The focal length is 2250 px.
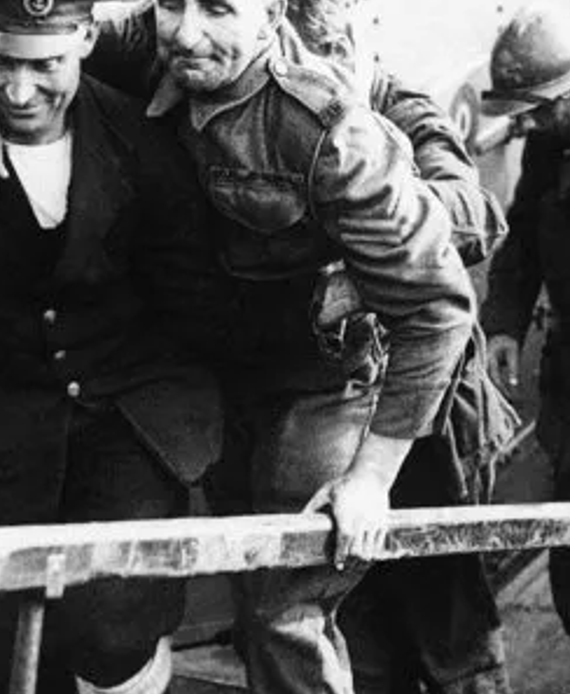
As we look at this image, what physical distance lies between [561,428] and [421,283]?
68.1 inches

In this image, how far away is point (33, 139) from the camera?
463 centimetres

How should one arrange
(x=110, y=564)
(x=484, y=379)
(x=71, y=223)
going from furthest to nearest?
(x=484, y=379), (x=71, y=223), (x=110, y=564)

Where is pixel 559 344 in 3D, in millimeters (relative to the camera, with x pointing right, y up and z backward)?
(764, 6, -6298)

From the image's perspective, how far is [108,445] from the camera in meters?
4.86

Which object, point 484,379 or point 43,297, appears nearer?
point 43,297

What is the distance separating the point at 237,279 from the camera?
4.90 meters

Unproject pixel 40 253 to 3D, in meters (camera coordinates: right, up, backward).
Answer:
(-0.51, 0.19, -4.70)

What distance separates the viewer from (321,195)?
460 centimetres

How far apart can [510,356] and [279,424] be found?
150 cm

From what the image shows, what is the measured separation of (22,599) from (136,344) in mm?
1286

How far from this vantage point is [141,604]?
15.5 ft

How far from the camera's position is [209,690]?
6.85 m

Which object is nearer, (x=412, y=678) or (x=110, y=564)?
(x=110, y=564)

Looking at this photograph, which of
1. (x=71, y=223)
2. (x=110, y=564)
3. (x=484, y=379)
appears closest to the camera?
(x=110, y=564)

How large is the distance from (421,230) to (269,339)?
50 cm

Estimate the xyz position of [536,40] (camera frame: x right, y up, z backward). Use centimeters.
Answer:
(64, 77, -578)

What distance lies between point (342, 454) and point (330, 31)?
38.2 inches

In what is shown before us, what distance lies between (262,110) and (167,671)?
124cm

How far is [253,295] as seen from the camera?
494cm

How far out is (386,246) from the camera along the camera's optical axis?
463 cm

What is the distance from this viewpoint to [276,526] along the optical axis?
4.32 m

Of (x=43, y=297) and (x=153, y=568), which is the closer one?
(x=153, y=568)
